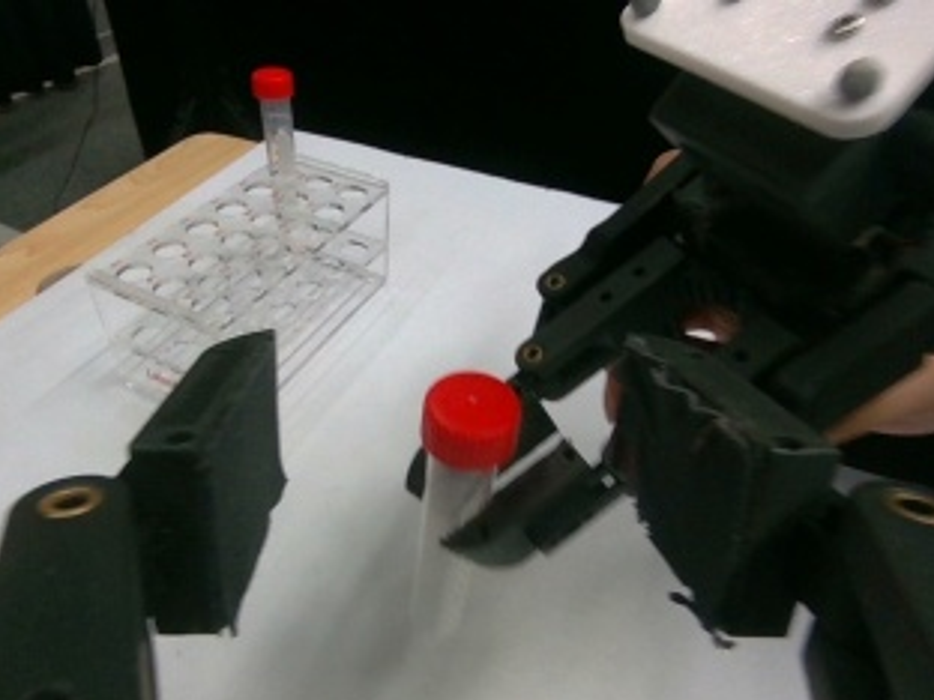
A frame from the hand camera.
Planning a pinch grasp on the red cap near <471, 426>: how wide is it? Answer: 2.0 centimetres
